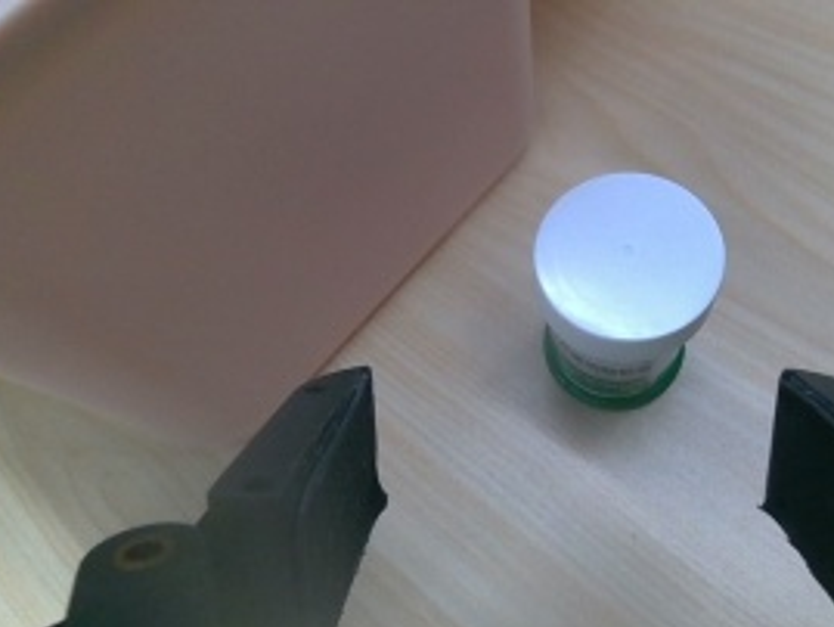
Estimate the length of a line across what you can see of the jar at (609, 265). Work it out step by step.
Physical span ~ 4.0 cm
Endpoints: (547, 215), (692, 331)
Span in pixels = sqrt((692 - 547)**2 + (331 - 215)**2) = 186 px
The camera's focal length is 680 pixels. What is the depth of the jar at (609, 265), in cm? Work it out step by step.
Distance from the camera = focal length * physical span / span in pixels = 680 * 4.0 / 186 = 14.6 cm
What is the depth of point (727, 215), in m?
0.204
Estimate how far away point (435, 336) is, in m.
0.198
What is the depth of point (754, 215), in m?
0.203
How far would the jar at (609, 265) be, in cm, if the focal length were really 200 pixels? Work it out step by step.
Distance from the camera = focal length * physical span / span in pixels = 200 * 4.0 / 186 = 4.3 cm
